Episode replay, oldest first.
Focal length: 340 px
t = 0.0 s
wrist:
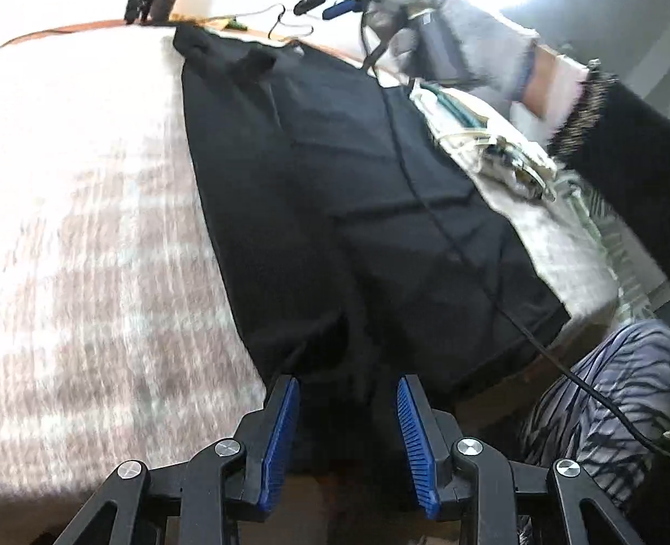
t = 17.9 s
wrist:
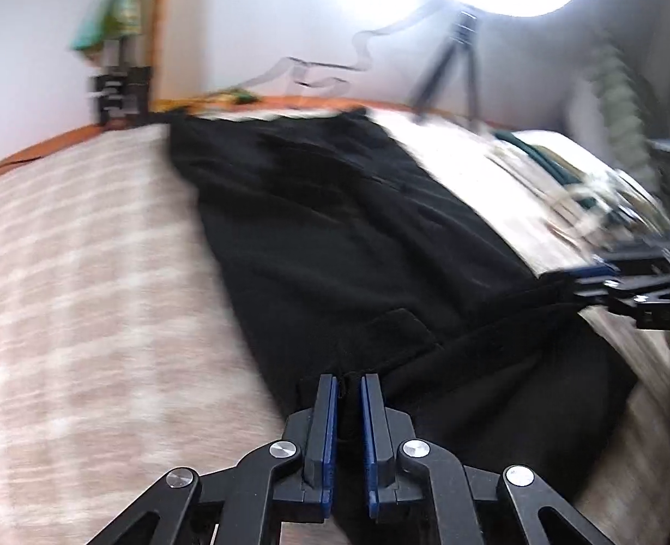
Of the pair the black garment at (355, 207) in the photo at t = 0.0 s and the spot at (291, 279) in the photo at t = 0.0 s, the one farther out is the black garment at (355, 207) in the photo at t = 0.0 s.
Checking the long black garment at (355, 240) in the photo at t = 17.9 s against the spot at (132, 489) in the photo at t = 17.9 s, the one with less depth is the spot at (132, 489) in the photo at t = 17.9 s.
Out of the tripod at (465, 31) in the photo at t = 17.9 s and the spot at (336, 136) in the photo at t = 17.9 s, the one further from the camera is the tripod at (465, 31) in the photo at t = 17.9 s.
